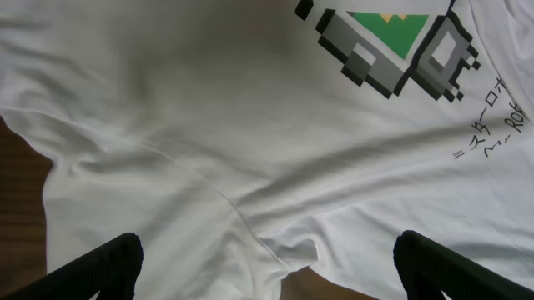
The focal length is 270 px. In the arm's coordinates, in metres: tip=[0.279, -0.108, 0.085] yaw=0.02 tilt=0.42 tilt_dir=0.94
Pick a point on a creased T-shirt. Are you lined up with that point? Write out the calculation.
Creased T-shirt: pixel (265, 132)
Where the gripper would land: (231, 181)
Offset right in the image ≈ 0.024 m
Offset up in the image ≈ 0.035 m
Image right, in the arm's axes = (cos(yaw), sin(yaw)) = (cos(0.02), sin(0.02)) = (1.000, 0.020)
Image up, in the arm's axes = (-sin(yaw), cos(yaw)) = (-0.020, 1.000)
Move = offset right · image right + offset up · image up = 0.024 · (1.000, 0.020) + 0.035 · (-0.020, 1.000) = (0.023, 0.035) m
New position = tip + move = (0.279, -0.108) + (0.023, 0.035) = (0.302, -0.073) m
Distance to move = √(0.023² + 0.035²) = 0.042 m
Lined up (within 0.02 m)? 0.042 ≥ 0.02, so no
